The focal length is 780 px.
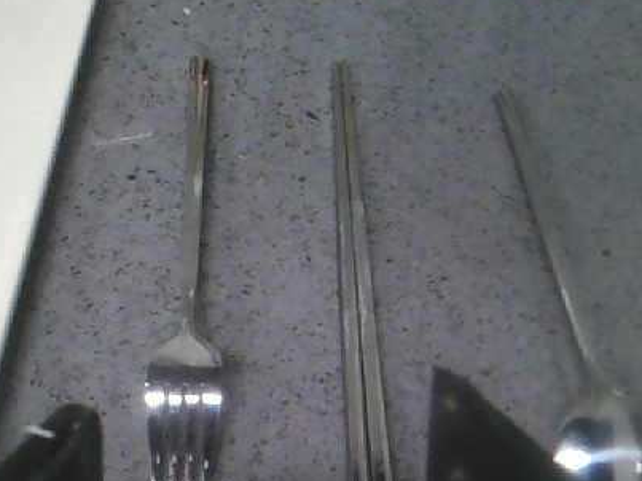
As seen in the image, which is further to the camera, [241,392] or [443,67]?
[443,67]

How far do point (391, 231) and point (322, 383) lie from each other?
6.8 centimetres

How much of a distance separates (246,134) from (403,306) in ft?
0.31

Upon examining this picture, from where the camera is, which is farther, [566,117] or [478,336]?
[566,117]

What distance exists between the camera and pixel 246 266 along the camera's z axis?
0.28 meters

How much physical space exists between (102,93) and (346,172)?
10.7cm

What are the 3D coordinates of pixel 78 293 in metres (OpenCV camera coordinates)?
(-0.085, 0.019, 0.271)

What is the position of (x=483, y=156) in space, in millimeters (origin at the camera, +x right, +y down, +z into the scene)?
(65, -34, 325)

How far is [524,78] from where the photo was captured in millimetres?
351

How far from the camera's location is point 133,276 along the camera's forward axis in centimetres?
27.7

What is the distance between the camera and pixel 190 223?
0.29 metres

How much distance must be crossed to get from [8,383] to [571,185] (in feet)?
0.73

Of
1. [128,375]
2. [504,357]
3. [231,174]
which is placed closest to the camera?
[128,375]

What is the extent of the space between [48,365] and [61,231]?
0.05 metres

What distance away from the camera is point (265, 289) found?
281 mm

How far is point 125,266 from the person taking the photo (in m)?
0.28

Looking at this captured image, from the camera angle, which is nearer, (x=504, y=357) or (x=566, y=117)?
(x=504, y=357)

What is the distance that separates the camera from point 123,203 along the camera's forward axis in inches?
11.52

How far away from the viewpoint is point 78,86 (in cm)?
32.0

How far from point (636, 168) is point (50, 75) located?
0.24 metres

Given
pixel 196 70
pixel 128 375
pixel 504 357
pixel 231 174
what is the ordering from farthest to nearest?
pixel 196 70 → pixel 231 174 → pixel 504 357 → pixel 128 375

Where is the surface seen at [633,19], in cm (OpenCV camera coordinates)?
(14.3, -10.2, 37.8)

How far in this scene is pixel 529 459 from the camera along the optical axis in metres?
0.09
